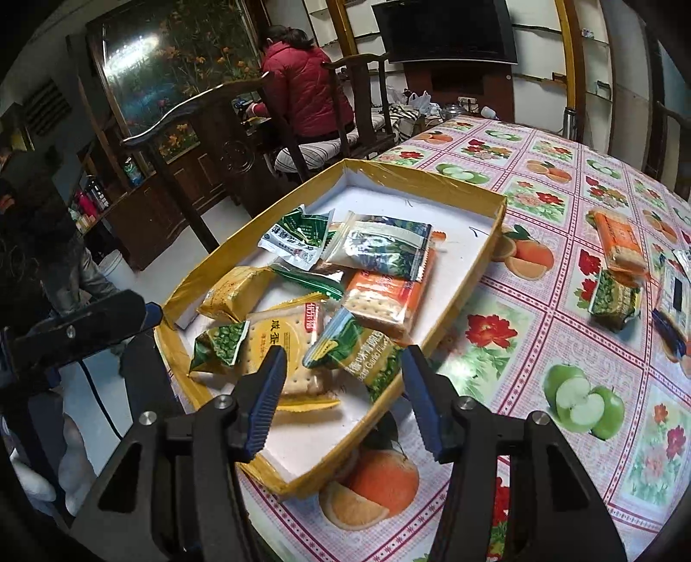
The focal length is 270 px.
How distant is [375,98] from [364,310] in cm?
300.3

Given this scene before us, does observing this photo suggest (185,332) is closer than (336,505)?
No

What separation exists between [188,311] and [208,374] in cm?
8.2

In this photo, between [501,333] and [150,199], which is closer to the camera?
[501,333]

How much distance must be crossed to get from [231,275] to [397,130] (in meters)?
1.85

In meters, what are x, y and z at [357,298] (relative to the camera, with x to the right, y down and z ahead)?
(0.011, 0.010, 0.204)

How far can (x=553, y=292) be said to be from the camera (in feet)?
0.60

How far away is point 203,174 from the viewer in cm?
236.2

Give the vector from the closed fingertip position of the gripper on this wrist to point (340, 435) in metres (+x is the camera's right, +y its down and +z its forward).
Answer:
(-0.002, 0.061, 0.024)

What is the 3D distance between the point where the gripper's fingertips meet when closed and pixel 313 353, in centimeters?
4.7

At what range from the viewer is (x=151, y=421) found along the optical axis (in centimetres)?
6.0

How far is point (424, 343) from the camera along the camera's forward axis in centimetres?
14.5

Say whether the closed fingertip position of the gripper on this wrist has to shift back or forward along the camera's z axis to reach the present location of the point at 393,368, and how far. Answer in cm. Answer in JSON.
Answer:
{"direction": "forward", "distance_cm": 2.8}

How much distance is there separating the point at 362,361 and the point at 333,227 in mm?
137

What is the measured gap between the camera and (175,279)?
1.78 metres

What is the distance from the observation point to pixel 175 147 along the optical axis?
2.05 m

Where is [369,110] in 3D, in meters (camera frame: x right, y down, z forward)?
(0.136, -0.887, 1.135)

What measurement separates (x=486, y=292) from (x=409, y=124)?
1.90 meters

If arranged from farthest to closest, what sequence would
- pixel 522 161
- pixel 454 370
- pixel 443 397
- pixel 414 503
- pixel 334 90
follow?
pixel 334 90 > pixel 522 161 > pixel 454 370 > pixel 414 503 > pixel 443 397

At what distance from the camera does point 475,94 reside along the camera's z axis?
5.456 ft

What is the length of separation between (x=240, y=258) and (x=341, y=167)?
0.597ft

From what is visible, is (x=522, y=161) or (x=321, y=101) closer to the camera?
(x=522, y=161)

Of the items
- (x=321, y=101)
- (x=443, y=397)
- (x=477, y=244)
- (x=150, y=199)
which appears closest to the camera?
(x=443, y=397)

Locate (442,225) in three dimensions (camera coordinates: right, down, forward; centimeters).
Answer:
(10.7, -6.5, 26.8)

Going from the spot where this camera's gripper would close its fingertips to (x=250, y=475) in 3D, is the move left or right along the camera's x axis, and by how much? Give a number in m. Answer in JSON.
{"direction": "left", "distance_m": 0.051}

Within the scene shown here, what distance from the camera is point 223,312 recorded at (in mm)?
218

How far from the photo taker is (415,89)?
1.99 meters
